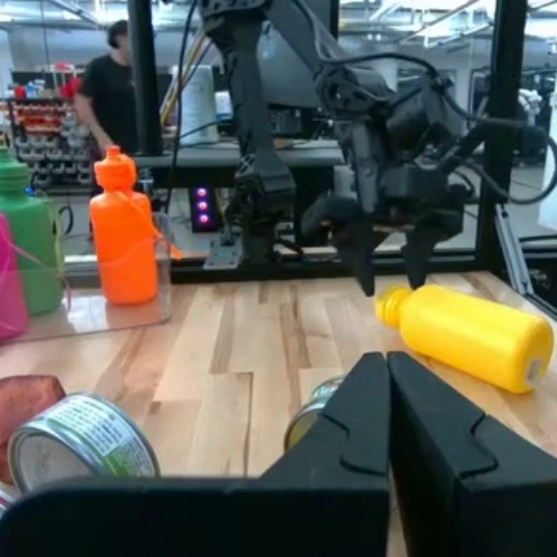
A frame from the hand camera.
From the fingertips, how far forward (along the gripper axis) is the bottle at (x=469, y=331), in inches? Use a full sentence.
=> Depth-wise, along the approach, the bottle at (x=469, y=331) lies in front of the fingers by 12.7 in.
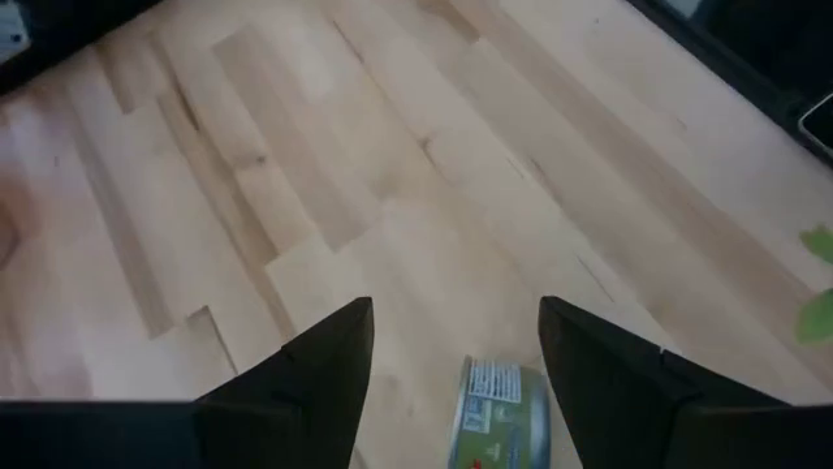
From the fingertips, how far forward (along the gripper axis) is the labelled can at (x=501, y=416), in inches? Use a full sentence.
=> Depth-wise, along the approach, the labelled can at (x=501, y=416) lies in front of the fingers by 2.7 in.
